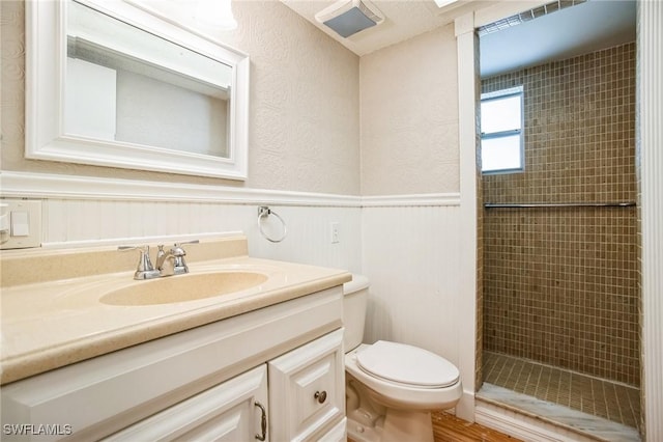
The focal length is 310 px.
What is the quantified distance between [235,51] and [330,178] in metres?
0.80

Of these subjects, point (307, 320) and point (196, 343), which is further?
point (307, 320)

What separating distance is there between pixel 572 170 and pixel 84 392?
8.59 ft

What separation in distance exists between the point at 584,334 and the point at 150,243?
2.55 metres

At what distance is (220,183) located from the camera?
126 cm

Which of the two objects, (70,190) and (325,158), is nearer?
(70,190)

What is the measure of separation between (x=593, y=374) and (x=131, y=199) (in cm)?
273

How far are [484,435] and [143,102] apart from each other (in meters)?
2.04

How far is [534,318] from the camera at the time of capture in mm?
2186

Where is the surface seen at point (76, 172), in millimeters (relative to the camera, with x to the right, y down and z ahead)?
(-751, -142, 902)

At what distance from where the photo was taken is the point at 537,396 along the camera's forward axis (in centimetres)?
165

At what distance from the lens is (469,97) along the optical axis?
5.17 feet

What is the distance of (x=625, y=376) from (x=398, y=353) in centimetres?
155

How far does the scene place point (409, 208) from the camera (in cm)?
182

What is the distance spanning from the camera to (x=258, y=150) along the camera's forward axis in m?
1.41

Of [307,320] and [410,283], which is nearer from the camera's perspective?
[307,320]

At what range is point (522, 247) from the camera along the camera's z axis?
2.23 metres

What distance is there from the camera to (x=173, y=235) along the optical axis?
1.10 metres

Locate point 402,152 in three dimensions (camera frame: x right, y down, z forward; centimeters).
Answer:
(43, -41, 185)

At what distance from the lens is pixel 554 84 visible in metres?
2.12

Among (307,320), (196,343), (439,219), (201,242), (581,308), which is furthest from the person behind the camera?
(581,308)

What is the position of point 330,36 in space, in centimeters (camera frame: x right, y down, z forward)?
(0, -108, 180)

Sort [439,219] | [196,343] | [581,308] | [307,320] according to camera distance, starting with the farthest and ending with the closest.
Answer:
1. [581,308]
2. [439,219]
3. [307,320]
4. [196,343]
